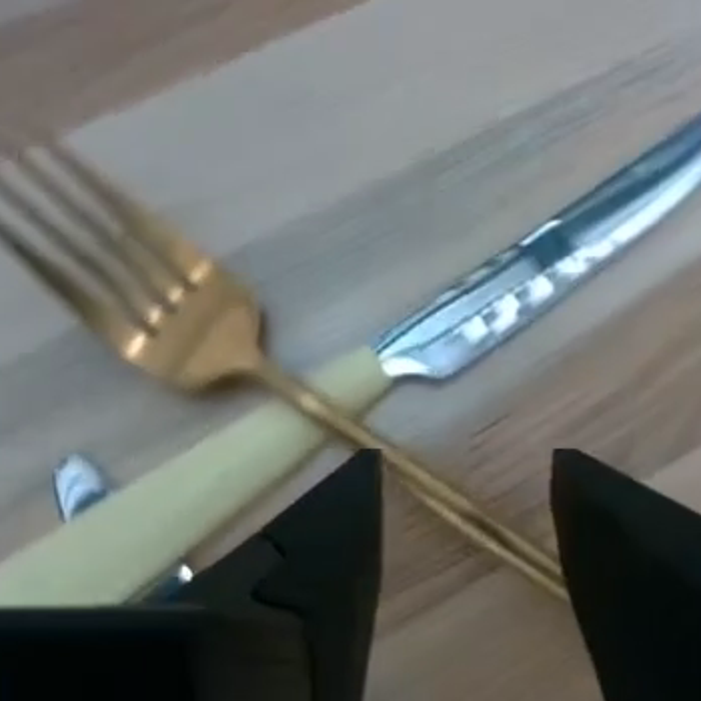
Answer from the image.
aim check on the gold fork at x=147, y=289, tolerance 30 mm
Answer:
nope
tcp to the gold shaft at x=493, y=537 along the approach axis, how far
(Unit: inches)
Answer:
0.8 in
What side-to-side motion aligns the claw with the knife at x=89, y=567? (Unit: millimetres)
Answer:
left by 70 mm
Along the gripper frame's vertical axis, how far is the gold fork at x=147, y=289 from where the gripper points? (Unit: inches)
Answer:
up by 0.9 in
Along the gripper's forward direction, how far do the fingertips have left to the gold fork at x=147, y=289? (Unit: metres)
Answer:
0.042 m
